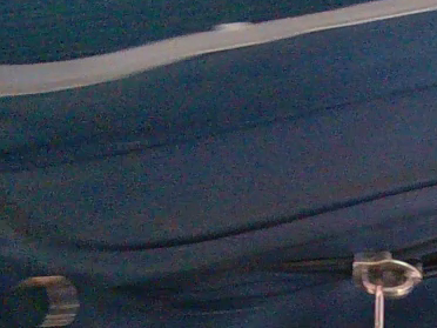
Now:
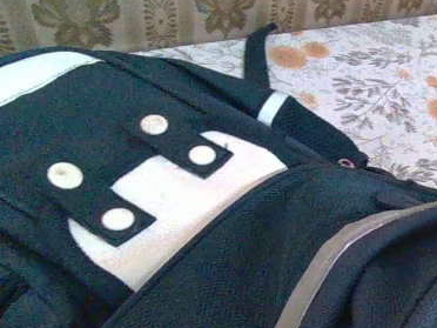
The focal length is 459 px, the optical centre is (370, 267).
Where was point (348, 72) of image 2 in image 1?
out of view
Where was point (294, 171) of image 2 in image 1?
out of view
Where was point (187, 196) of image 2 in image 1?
out of view
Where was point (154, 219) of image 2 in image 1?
out of view
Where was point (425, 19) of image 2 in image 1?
out of view
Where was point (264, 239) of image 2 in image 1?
out of view
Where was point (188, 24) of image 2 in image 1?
out of view
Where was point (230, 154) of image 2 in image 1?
out of view
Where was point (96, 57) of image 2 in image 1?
out of view
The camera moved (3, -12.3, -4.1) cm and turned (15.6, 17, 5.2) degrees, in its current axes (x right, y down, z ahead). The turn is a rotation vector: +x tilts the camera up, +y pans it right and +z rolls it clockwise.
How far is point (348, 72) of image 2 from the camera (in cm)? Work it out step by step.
In image 1: out of view, so can't triangulate
Depth by eye: about 50.6 cm
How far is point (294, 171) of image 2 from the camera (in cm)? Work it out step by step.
In image 1: out of view, so can't triangulate
Depth by eye: about 25.2 cm
